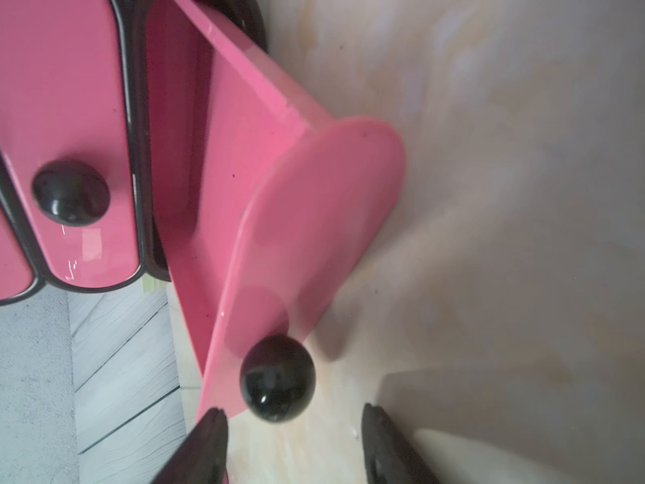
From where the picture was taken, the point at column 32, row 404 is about 508 mm away.
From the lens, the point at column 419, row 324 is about 75 mm away.
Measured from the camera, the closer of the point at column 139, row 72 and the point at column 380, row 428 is the point at column 380, row 428.
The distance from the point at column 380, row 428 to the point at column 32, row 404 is 821 mm.
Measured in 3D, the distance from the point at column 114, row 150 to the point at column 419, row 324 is 145 mm.
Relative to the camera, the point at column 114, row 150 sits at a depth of 119 mm.
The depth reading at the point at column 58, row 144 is 107 mm.
